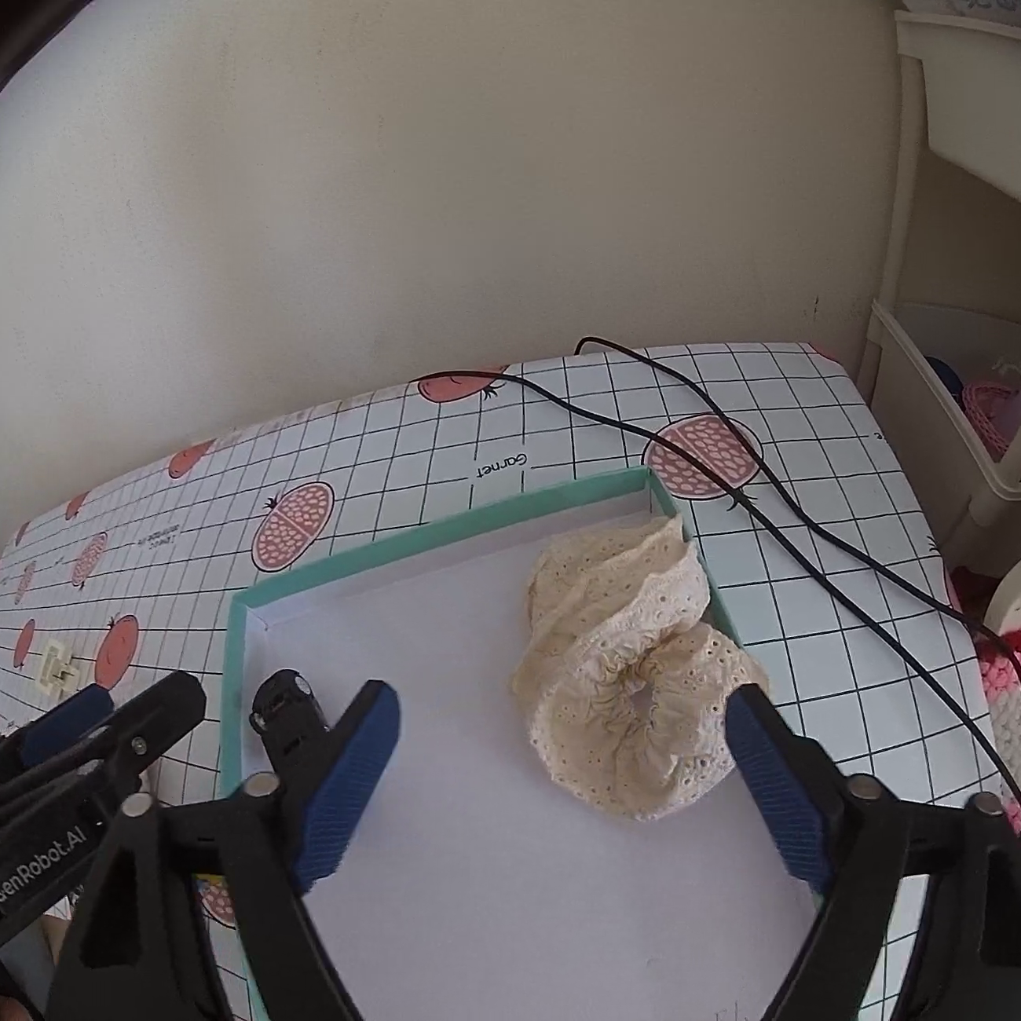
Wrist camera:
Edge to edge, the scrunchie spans 7.0 centimeters.
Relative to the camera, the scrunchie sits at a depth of 16.4 centimeters.
